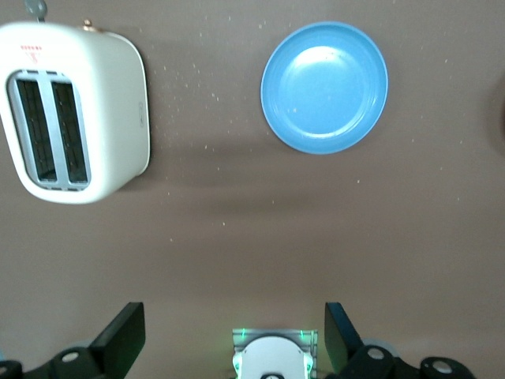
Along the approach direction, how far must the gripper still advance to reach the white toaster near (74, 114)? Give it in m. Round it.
0.24 m in the pointing direction.
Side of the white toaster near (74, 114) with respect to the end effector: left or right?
Left.
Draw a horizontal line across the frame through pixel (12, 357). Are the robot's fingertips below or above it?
In the frame, the robot's fingertips are above pixel (12, 357).
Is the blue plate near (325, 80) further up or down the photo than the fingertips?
The blue plate near (325, 80) is further up in the photo.
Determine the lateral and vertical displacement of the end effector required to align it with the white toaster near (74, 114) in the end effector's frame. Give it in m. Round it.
The gripper should go 0.22 m to the left and 0.14 m up.
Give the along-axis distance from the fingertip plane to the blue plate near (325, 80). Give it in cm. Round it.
I'd say 35 cm.
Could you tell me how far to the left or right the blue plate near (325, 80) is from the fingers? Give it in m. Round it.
About 0.12 m to the right.
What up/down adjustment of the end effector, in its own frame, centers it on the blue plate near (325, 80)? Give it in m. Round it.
The up/down offset of the blue plate near (325, 80) from the tool axis, in the end effector's frame, is 0.21 m up.
